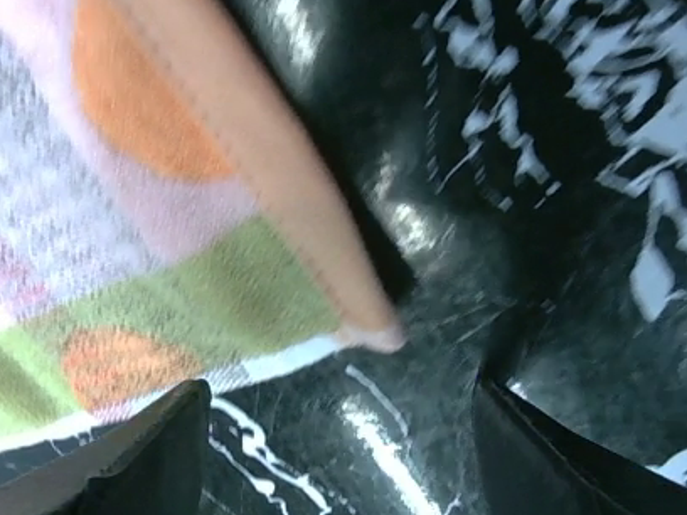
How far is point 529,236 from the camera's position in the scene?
12.3 centimetres

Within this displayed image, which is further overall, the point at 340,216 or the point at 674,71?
the point at 340,216

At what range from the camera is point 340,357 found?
6.05 inches

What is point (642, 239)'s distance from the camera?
0.385ft

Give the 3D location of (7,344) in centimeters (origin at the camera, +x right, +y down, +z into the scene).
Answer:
(-9.1, 2.4, 17.8)

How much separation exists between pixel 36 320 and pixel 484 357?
0.373 feet

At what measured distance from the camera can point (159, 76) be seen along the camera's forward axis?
0.399 feet

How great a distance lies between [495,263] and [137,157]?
0.074 m

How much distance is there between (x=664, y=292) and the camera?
0.400 ft

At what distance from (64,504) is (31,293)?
0.325 feet

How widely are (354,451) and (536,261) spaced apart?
0.254 ft

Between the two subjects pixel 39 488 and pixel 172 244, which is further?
pixel 172 244

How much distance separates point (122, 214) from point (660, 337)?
113 millimetres

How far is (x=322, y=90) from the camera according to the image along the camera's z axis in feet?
0.386

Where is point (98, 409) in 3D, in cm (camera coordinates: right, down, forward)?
(-6.9, 4.3, 18.3)

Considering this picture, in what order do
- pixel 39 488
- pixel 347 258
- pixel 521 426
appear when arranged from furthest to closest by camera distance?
pixel 347 258 > pixel 521 426 > pixel 39 488

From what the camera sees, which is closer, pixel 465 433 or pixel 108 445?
pixel 108 445

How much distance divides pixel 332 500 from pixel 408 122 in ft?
0.392

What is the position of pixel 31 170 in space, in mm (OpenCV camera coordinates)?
(-67, -18, 143)

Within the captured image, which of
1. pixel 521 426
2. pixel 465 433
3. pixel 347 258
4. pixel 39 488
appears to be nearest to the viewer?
pixel 39 488

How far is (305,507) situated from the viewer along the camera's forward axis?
0.637 ft

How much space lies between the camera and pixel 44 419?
19.4 centimetres

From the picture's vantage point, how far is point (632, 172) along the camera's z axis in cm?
11.1
